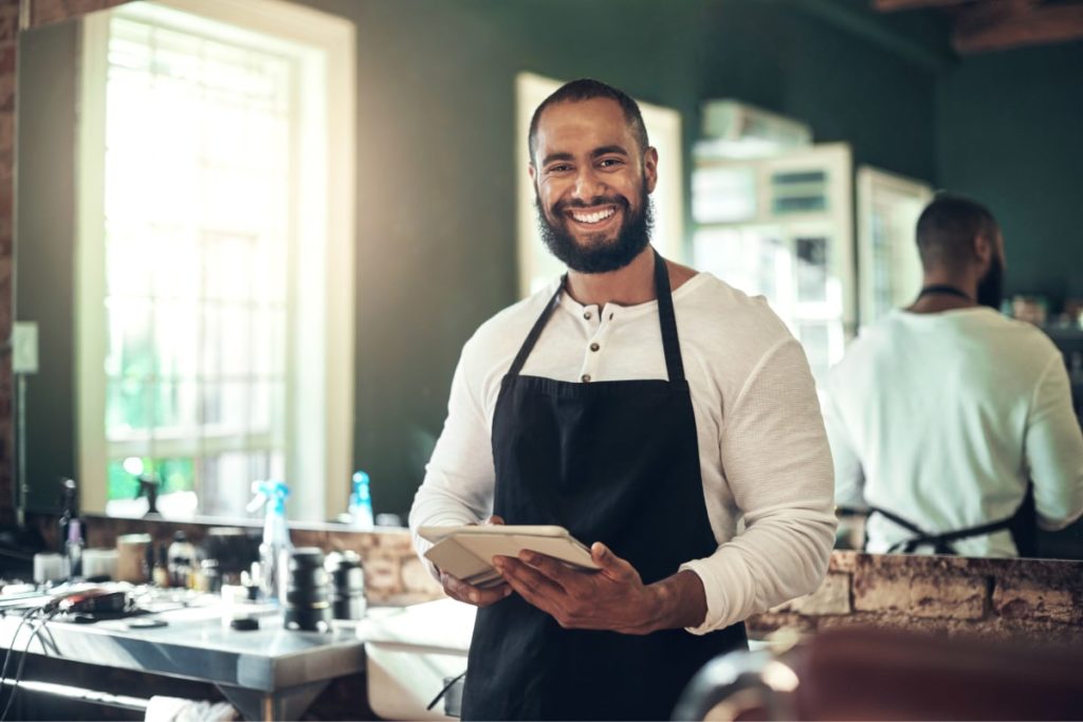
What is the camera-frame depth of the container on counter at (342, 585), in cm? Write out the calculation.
Edge pixels: (341, 551), (354, 621)
Physical size across the line of sight ≈ 16.3 cm
Apparent size = √((354 - 341)² + (621 - 551)²) = 71 px
Focal length ≈ 1230 px
Distance from the camera = focal length × physical size / apparent size = 1230 × 16.3 / 71 = 282.4 cm
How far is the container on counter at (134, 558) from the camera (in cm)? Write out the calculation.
Edge pixels: (134, 533), (134, 583)
Physical size across the line of sight ≈ 13.6 cm
Apparent size = 583 - 533 = 50 px
Distance from the camera = focal length × physical size / apparent size = 1230 × 13.6 / 50 = 334.6 cm
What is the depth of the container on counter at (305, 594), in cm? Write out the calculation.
Edge pixels: (311, 547), (307, 631)
Physical size across the line of sight ≈ 18.4 cm
Apparent size = √((311 - 307)² + (631 - 547)²) = 84 px
Distance from the camera = focal length × physical size / apparent size = 1230 × 18.4 / 84 = 269.4 cm
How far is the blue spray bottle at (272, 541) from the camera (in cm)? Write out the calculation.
Edge pixels: (272, 479), (279, 603)
Physical size across the line of sight ≈ 30.7 cm
Apparent size = √((279 - 272)² + (603 - 479)²) = 124 px
Distance from the camera = focal length × physical size / apparent size = 1230 × 30.7 / 124 = 304.5 cm
